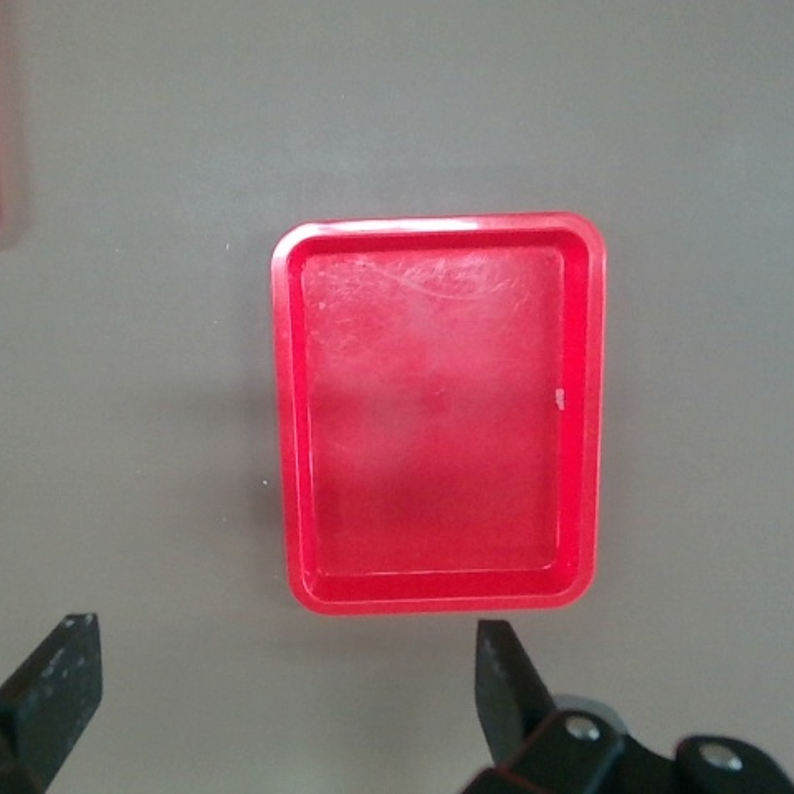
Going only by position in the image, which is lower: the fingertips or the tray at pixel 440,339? The fingertips.
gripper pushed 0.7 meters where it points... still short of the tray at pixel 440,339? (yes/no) No.
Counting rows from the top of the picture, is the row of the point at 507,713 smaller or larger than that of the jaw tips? Larger.
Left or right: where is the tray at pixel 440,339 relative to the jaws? right
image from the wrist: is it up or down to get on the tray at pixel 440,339 up
